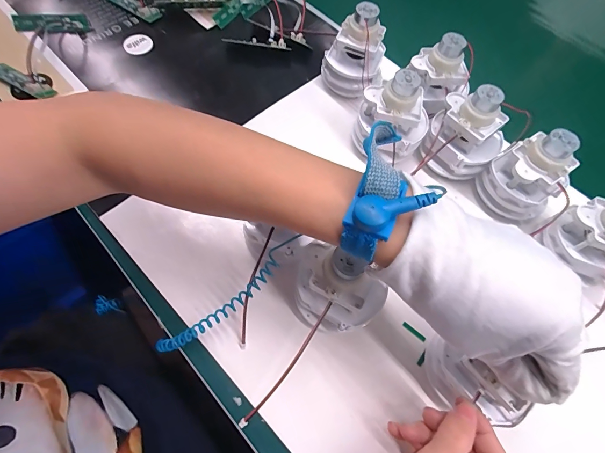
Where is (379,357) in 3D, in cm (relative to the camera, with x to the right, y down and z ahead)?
(6.2, 10.7, 27.1)

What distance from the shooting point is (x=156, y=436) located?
0.36m

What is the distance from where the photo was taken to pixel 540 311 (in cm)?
15.1

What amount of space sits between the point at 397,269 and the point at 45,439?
0.913 ft

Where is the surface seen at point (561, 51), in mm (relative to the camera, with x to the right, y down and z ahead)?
(1222, -826, 1572)

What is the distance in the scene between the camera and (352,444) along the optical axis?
0.24 metres

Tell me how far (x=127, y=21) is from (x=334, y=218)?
1.453ft

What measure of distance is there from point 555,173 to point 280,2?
1.259ft

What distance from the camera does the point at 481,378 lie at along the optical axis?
215 mm

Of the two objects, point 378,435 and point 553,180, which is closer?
point 378,435

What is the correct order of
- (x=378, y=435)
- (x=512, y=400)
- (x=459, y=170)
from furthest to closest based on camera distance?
(x=459, y=170), (x=378, y=435), (x=512, y=400)

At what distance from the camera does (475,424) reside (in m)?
0.20

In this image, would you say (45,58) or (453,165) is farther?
(45,58)

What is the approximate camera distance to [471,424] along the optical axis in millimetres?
201

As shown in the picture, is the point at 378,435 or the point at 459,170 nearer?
the point at 378,435

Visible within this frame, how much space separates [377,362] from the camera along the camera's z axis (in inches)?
10.62

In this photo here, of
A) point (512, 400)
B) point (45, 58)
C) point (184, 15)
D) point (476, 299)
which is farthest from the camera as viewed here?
point (184, 15)

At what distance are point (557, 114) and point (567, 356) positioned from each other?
213.0 centimetres

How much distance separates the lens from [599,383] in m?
0.28

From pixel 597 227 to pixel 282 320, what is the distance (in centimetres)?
26.6

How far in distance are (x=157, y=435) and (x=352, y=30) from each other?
482 mm

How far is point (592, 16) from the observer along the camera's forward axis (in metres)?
1.42

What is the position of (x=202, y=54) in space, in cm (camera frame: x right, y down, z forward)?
(-12.7, -21.9, 42.3)
